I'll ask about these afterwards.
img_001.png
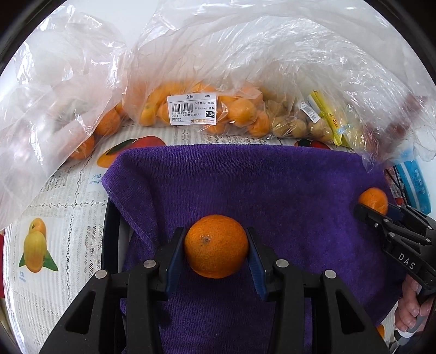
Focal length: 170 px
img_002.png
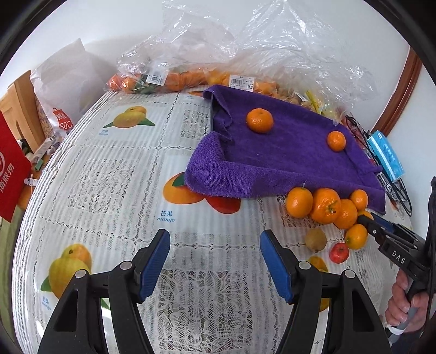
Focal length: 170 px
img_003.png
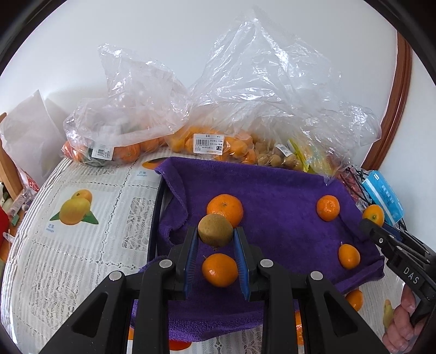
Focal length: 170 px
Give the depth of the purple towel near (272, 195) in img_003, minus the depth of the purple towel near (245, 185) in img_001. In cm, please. 10.8 centimetres
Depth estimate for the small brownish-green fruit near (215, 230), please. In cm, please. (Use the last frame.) 11.3 centimetres
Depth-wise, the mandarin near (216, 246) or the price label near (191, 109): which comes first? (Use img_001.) The mandarin
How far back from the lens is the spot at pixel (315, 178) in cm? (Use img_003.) 27.7 centimetres
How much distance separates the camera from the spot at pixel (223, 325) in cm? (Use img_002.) 10.3 centimetres
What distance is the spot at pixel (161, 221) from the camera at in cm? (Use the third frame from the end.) 12.7 centimetres
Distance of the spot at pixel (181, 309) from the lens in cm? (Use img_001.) 9.7 centimetres
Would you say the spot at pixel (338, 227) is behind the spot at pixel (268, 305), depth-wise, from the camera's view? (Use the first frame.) Yep
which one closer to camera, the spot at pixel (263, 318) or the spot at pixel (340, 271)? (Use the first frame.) The spot at pixel (263, 318)
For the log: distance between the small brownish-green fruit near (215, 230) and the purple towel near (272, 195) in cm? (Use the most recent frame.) 17.6 centimetres
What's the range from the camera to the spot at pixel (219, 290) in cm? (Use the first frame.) 10.7 centimetres
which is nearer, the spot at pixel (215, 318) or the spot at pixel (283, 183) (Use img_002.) The spot at pixel (215, 318)
